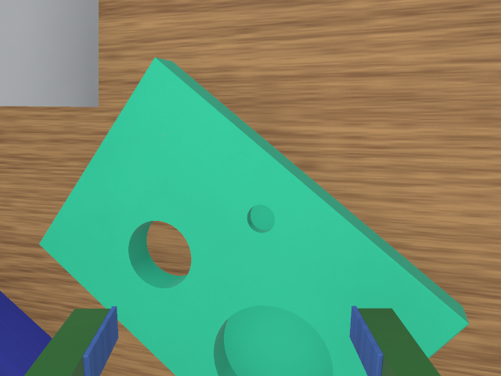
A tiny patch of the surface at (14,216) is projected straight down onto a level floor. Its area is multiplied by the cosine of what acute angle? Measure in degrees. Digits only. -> 0
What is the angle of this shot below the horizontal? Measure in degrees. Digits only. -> 70
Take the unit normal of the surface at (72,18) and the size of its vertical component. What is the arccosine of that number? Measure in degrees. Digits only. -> 90
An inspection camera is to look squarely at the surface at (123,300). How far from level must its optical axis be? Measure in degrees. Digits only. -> 90
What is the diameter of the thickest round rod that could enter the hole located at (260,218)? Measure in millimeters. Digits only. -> 10
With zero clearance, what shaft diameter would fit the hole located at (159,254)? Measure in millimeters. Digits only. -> 27
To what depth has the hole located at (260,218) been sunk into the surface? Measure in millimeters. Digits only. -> 4
